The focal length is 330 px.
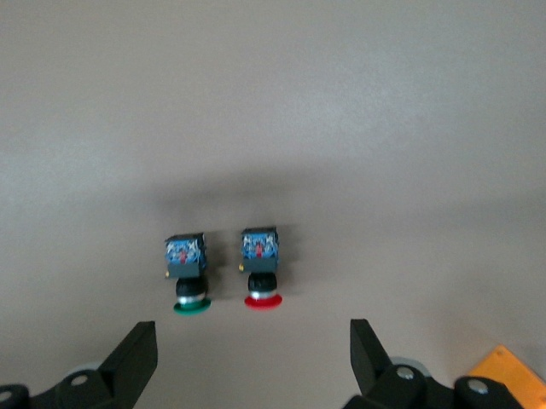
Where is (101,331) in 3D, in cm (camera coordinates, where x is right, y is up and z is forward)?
(-20.0, -14.5, 37.9)

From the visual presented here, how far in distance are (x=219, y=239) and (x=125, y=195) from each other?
110 millimetres

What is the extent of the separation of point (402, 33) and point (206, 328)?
1.183 ft

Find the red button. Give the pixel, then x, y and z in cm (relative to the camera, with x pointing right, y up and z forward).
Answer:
(261, 275), at (-1.3, -6.9, 32.8)

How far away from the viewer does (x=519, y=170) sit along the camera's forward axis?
0.313 m

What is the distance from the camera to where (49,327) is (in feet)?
1.258

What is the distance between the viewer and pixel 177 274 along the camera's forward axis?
1.089 ft

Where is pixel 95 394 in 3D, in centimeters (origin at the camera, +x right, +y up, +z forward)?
(-5.3, -5.5, 9.5)

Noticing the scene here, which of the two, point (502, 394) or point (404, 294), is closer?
point (502, 394)

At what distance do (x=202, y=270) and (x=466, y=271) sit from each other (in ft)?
0.884

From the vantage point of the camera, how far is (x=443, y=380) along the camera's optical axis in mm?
356

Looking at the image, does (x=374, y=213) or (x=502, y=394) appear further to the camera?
(x=374, y=213)

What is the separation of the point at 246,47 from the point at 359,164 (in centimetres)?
15.6

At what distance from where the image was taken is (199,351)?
37.4cm

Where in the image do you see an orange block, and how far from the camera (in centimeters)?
(513,368), 31.6 centimeters

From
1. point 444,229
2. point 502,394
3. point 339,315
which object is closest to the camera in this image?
point 502,394

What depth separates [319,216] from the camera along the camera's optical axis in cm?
33.7

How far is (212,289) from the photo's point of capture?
1.184ft

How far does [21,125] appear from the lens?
345 millimetres
